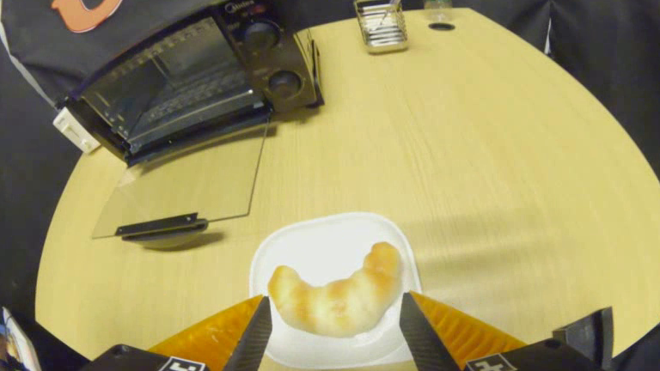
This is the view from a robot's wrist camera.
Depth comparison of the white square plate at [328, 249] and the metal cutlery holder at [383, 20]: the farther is the metal cutlery holder.
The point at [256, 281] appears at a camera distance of 0.22 metres.
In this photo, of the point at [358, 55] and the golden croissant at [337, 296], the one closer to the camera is the golden croissant at [337, 296].
